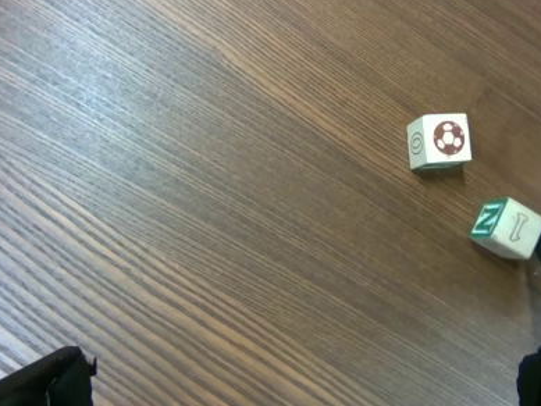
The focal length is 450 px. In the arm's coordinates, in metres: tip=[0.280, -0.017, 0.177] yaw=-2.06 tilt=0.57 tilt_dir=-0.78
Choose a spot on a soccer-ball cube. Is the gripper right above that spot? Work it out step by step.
Soccer-ball cube: at (440, 146)
Going straight down, the gripper lands at: (254, 292)
Error right in the picture ≈ 0.109 m
Error up in the picture ≈ 0.091 m
Picture right, in the arm's axes = (cos(yaw), sin(yaw)) = (cos(-2.06), sin(-2.06)) = (-0.470, -0.883)
Picture up, in the arm's axes = (-sin(yaw), cos(yaw)) = (0.883, -0.470)
Move = error right × picture right + error up × picture up = 0.109 × (-0.470, -0.883) + 0.091 × (0.883, -0.470) = (0.029, -0.139) m
Target = tip + move = (0.280, -0.017) + (0.029, -0.139) = (0.309, -0.156) m
Distance to move = √(0.029² + (-0.139)²) = 0.142 m
Lined up (within 0.02 m)? 0.142 ≥ 0.02, so no
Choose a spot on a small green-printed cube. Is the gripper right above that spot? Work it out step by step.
Small green-printed cube: at (508, 230)
Going straight down, the gripper lands at: (254, 292)
Error right in the picture ≈ 0.153 m
Error up in the picture ≈ 0.040 m
Picture right, in the arm's axes = (cos(yaw), sin(yaw)) = (cos(-2.06), sin(-2.06)) = (-0.470, -0.883)
Picture up, in the arm's axes = (-sin(yaw), cos(yaw)) = (0.883, -0.470)
Move = error right × picture right + error up × picture up = 0.153 × (-0.470, -0.883) + 0.040 × (0.883, -0.470) = (-0.037, -0.154) m
Target = tip + move = (0.280, -0.017) + (-0.037, -0.154) = (0.243, -0.171) m
Distance to move = √((-0.037)² + (-0.154)²) = 0.158 m
Lined up (within 0.02 m)? 0.158 ≥ 0.02, so no
